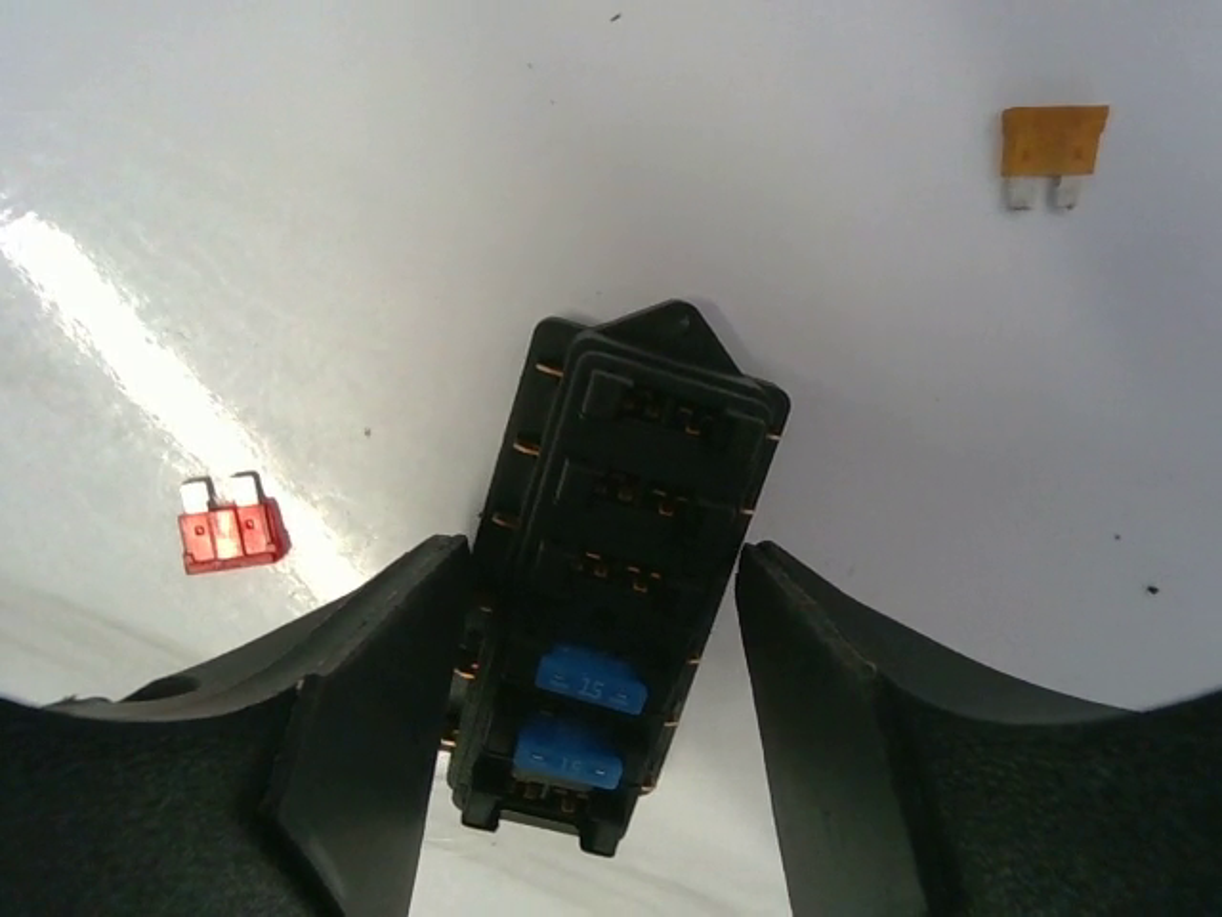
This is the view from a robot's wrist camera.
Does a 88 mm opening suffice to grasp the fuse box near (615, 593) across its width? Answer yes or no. Yes
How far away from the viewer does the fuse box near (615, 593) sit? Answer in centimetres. 13.7
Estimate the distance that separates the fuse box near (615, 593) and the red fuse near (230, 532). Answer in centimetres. 8.0
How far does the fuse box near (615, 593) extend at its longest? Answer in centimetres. 10.5
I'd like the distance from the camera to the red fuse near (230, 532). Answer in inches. 6.0
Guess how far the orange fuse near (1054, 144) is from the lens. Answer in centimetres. 14.3
